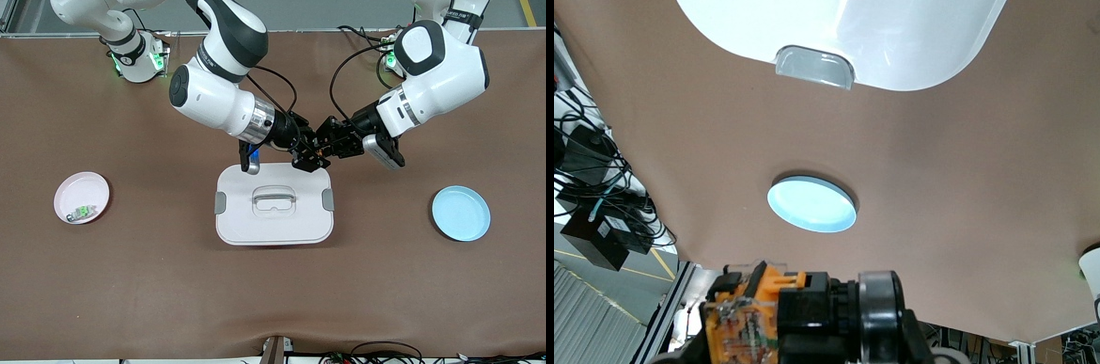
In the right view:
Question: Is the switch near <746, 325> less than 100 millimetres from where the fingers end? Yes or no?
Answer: Yes.

